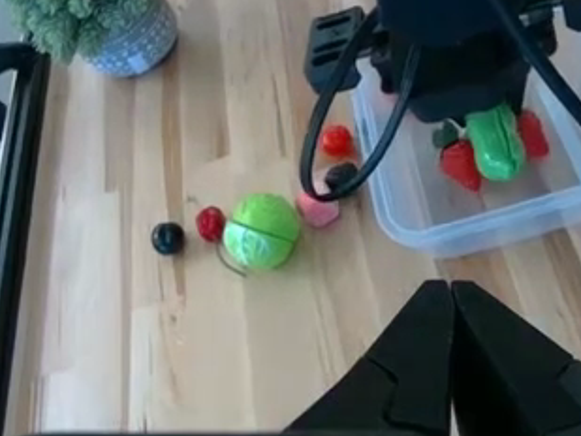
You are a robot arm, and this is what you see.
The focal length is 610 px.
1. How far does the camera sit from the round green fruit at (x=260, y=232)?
~41.5 cm
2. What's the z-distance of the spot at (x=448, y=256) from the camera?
~38.3 cm
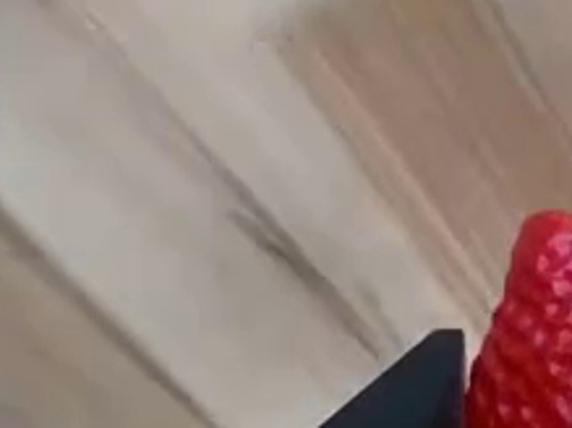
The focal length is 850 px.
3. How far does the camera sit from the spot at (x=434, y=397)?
~8.3 cm
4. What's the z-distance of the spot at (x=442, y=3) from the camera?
~11.8 cm
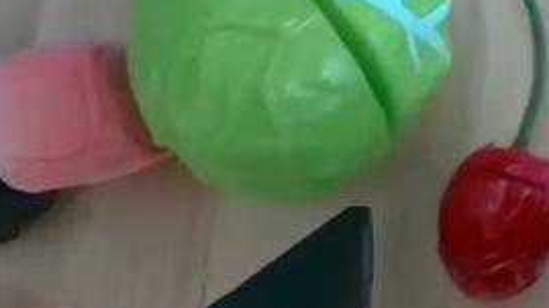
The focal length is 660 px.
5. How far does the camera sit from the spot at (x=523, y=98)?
~11.6 cm
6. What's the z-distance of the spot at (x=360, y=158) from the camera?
~10.4 cm
